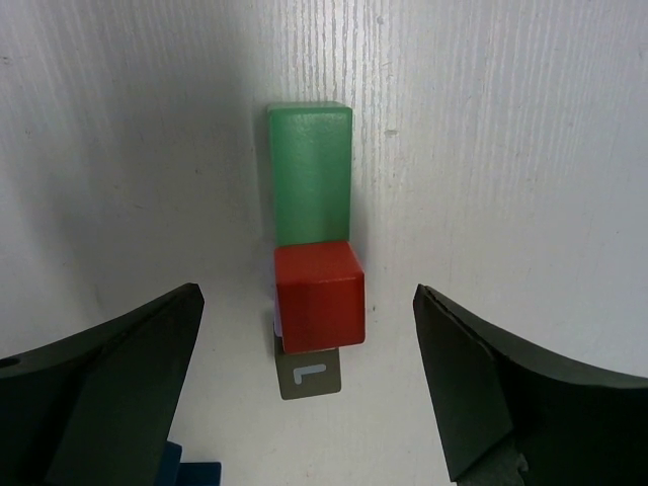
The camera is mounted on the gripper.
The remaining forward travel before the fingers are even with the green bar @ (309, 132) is 3.9 centimeters.
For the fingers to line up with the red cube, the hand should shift 0.5 centimeters right.
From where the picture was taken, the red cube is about 13.5 centimeters away.
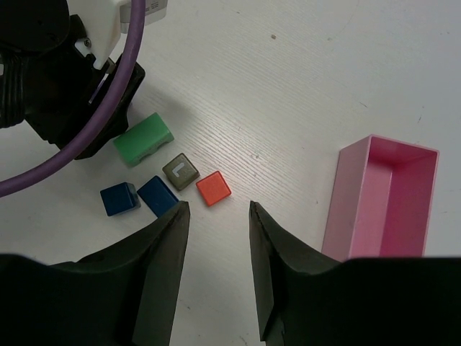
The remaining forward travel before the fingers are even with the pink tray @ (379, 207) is 10.7 centimeters.
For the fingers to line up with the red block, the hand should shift 1.3 centimeters left.
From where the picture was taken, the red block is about 30.8 centimeters away.
